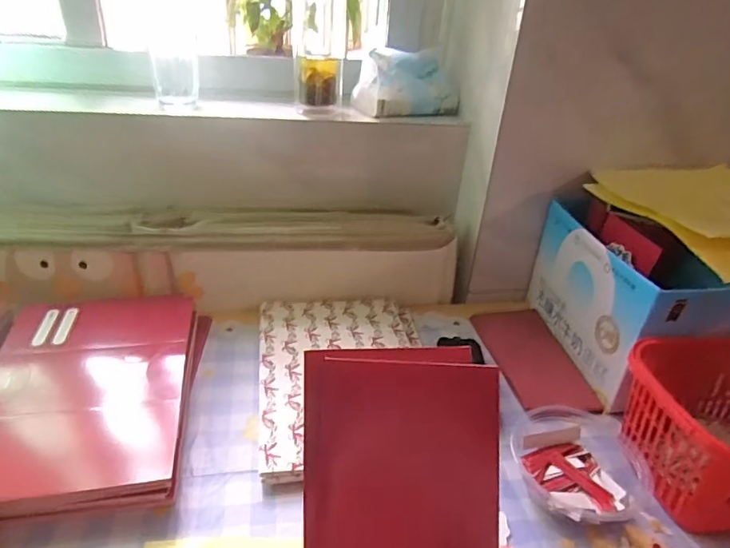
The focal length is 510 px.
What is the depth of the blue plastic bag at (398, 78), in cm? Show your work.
Endpoints: (350, 95), (458, 91)
Real size ≈ 15.2 cm
Size in the image = √((458 - 350)² + (95 - 91)²) = 108 px
Distance = focal length · real size / size in the image = 510 · 15.2 / 108 = 71.8 cm
